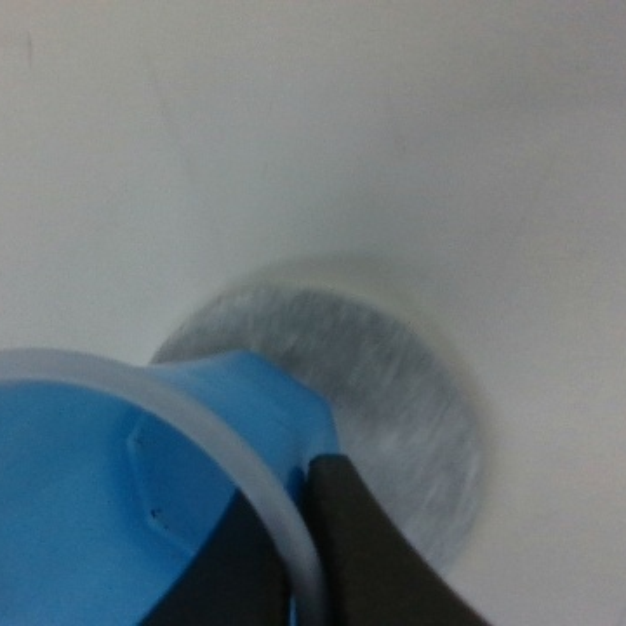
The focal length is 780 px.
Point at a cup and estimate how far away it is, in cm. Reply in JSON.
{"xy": [47, 506], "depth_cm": 17.3}
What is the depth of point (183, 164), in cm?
20.8
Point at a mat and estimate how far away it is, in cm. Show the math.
Location: (393, 383)
Edges: (220, 298), (481, 489)
Size in the image = √((481 − 220)² + (489 − 298)²) = 323 px
Physical size ≈ 7.9 cm
Distance = focal length × physical size / size in the image = 780 × 7.9 / 323 = 19.1 cm
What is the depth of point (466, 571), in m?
0.190
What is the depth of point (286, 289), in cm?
19.7
